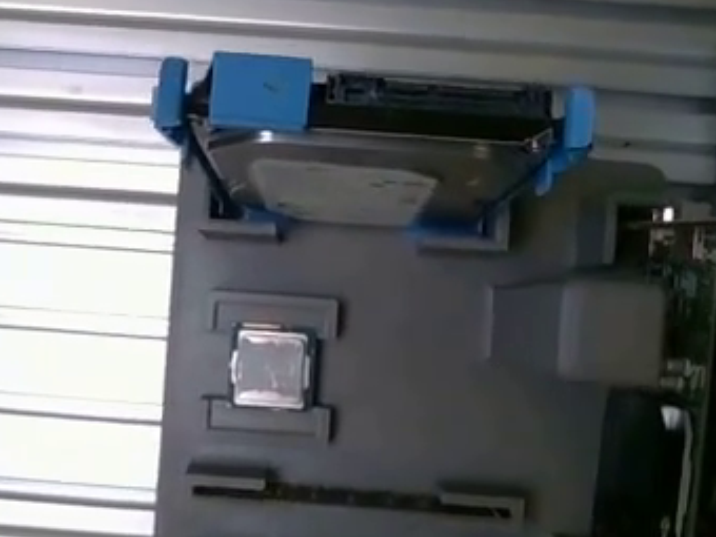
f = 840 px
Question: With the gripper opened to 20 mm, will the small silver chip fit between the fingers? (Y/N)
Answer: N

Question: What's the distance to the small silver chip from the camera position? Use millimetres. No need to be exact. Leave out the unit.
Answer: 360

